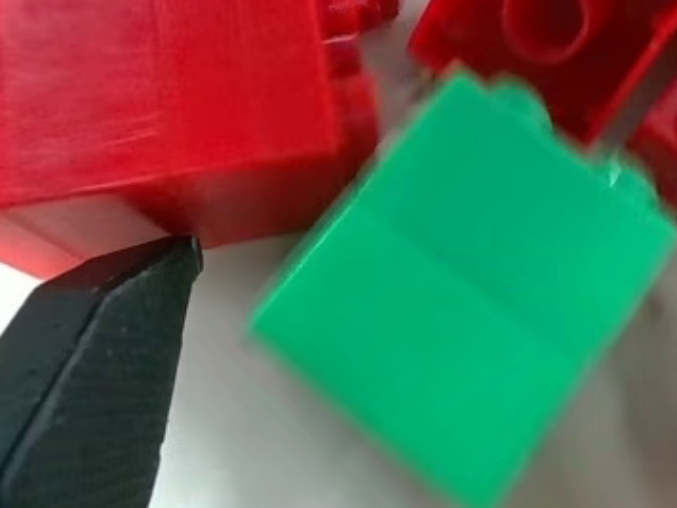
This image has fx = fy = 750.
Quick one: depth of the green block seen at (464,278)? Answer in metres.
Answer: ~0.085m
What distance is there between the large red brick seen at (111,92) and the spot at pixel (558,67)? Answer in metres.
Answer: ~0.060m
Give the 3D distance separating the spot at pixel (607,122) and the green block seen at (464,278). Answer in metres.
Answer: ~0.036m
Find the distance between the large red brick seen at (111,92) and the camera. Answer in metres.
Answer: ~0.088m
